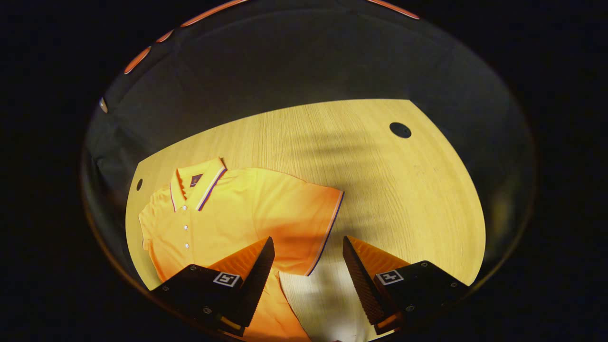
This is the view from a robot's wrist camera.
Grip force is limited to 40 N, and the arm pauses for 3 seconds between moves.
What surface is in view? It is a light wood-grain table with a dark background around it.
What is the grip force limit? The grip force limit is 40 N.
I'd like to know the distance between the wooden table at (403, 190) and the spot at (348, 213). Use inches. around 4.0 inches
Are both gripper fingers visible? Yes, both gripper fingers are visible.
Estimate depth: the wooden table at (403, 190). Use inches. around 8.0 inches
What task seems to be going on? Folding a shirt
